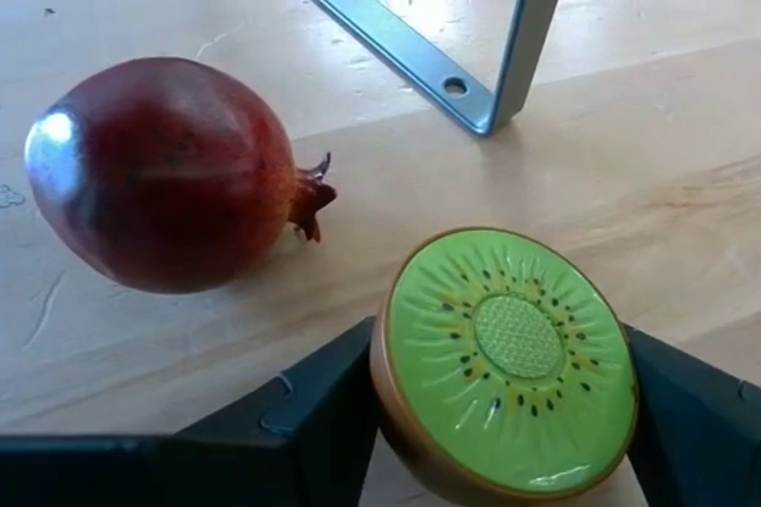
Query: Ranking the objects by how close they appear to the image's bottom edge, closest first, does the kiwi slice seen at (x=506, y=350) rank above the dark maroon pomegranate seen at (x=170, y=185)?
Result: yes
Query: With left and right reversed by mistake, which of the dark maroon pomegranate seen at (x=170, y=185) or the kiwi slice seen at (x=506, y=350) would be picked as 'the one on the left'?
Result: the kiwi slice
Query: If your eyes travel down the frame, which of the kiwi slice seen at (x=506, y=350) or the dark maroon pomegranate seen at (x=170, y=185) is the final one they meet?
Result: the kiwi slice
